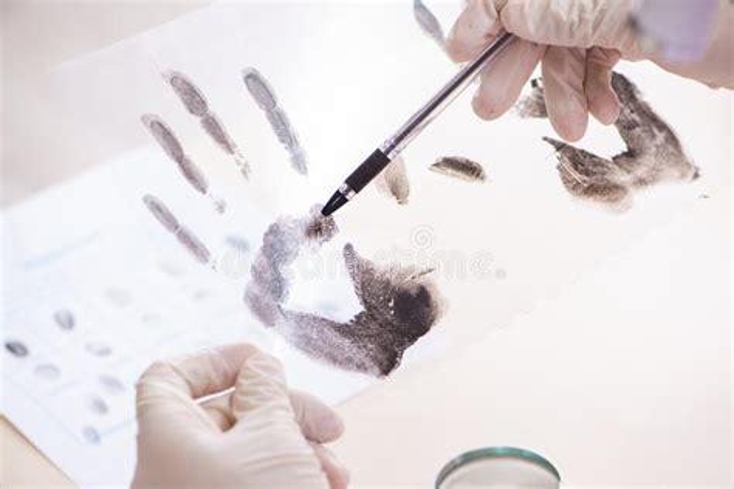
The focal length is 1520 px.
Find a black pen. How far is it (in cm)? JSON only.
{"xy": [414, 127], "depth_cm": 61.9}
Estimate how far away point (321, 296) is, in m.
0.619
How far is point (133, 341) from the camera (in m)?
0.687
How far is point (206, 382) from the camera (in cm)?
56.0
